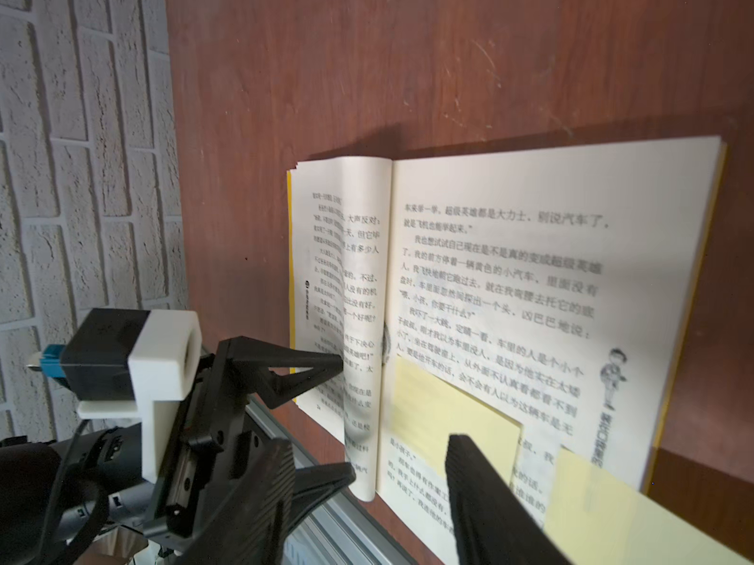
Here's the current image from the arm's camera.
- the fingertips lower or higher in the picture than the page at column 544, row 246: lower
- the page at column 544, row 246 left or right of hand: right
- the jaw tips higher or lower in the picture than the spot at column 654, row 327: lower
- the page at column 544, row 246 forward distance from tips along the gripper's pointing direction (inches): 2.4
